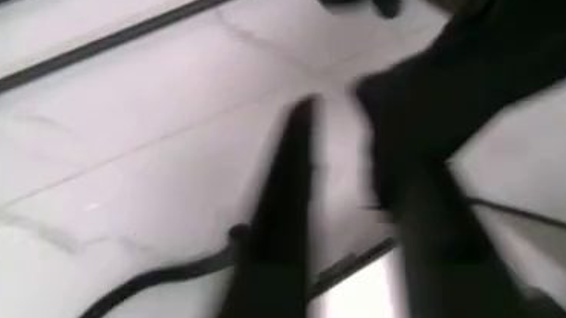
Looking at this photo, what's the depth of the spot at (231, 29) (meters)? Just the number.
0.751
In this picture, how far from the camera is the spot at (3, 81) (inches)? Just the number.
28.1
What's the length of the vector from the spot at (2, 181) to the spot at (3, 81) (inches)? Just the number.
5.6
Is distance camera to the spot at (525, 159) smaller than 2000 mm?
Yes
